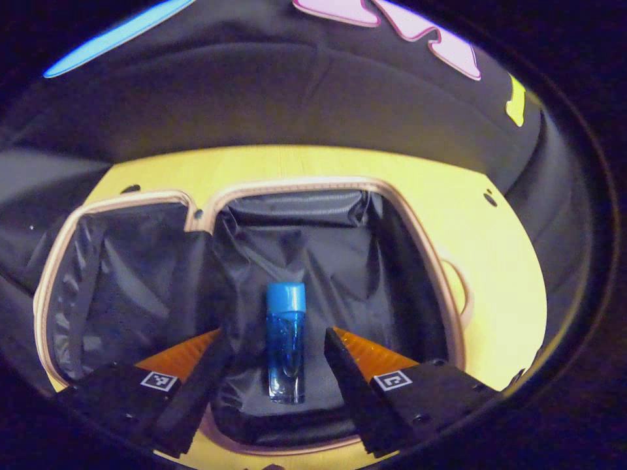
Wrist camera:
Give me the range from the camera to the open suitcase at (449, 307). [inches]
6.1
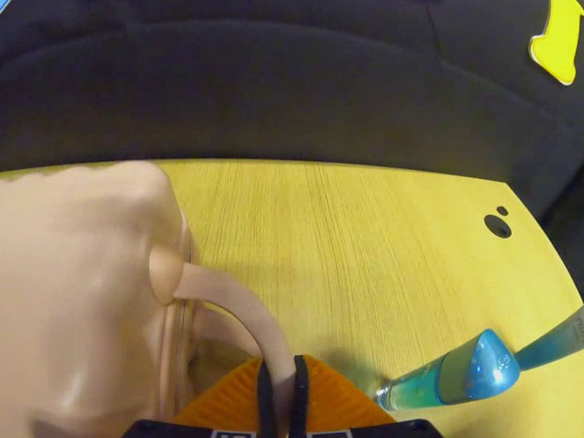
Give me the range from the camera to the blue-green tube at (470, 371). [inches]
3.8
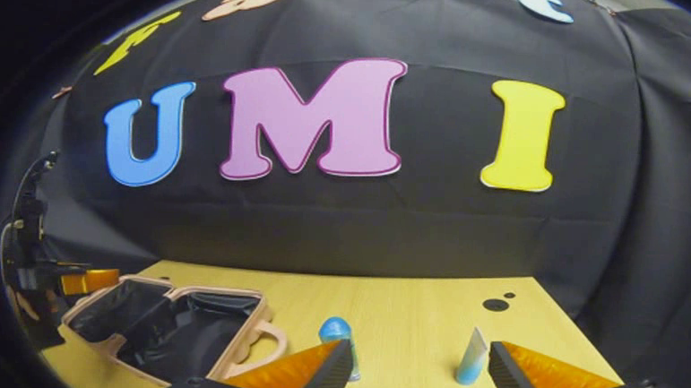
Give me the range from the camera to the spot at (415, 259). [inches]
22.6
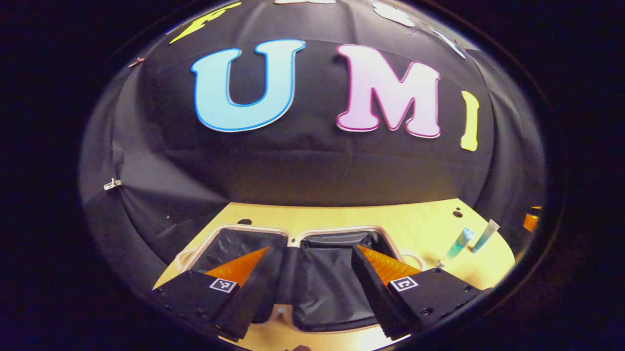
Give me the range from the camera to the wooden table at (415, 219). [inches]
18.9
